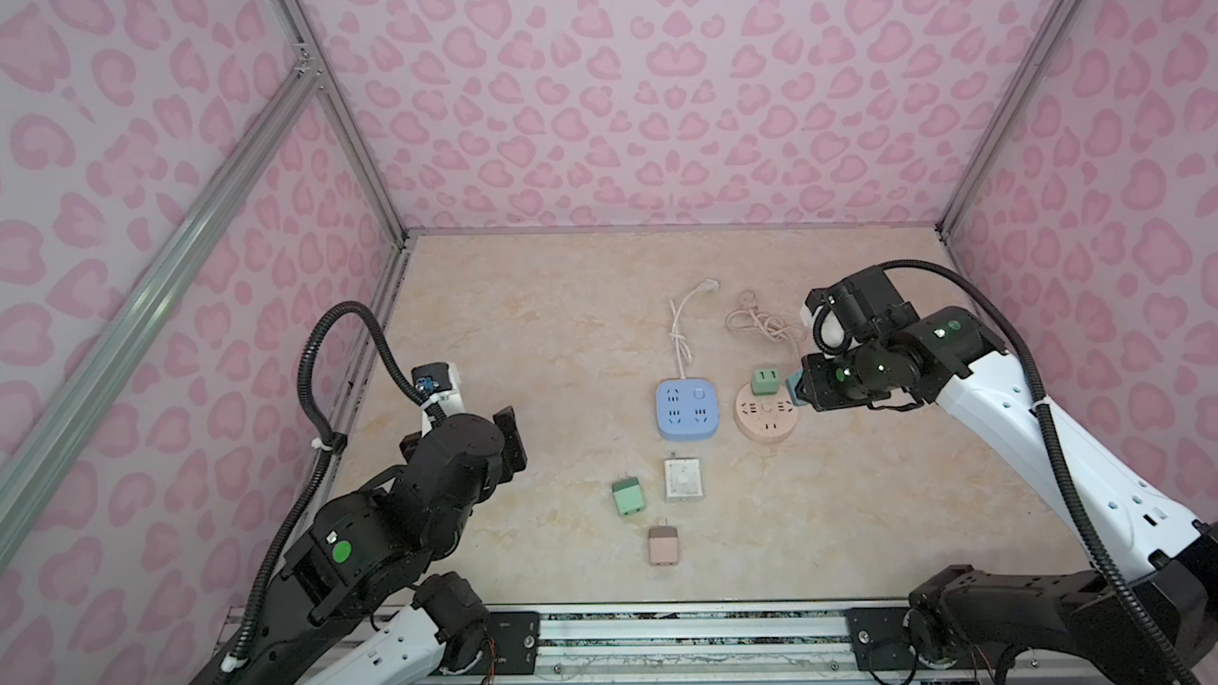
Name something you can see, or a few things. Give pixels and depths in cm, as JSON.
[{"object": "pink plug adapter", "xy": [662, 542], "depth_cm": 81.8}, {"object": "white power strip cable", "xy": [711, 285], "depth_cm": 111.2}, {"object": "blue square power strip", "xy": [687, 409], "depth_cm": 93.3}, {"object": "white square plug adapter", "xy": [683, 475], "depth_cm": 86.7}, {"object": "diagonal aluminium frame bar", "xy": [85, 393], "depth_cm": 54.8}]
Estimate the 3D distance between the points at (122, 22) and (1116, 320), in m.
1.326
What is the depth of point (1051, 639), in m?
0.511
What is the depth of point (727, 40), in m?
0.957
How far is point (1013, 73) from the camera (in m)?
0.996
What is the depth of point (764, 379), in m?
0.916
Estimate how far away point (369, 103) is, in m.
1.031
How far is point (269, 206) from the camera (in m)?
0.874
